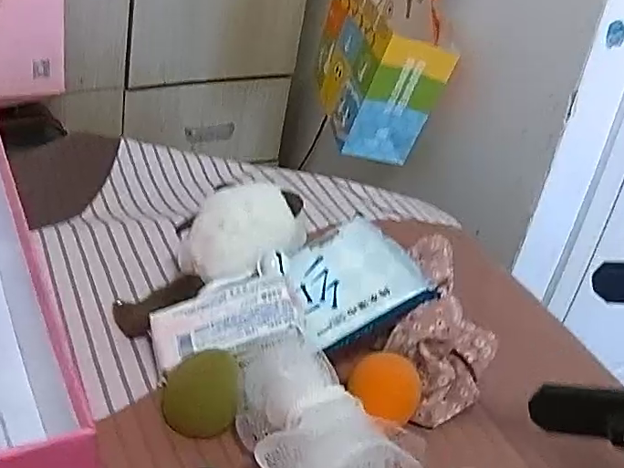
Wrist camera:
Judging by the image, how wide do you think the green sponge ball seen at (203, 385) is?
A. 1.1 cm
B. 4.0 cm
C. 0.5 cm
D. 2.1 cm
B
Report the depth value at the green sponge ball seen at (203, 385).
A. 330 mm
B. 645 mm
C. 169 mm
A
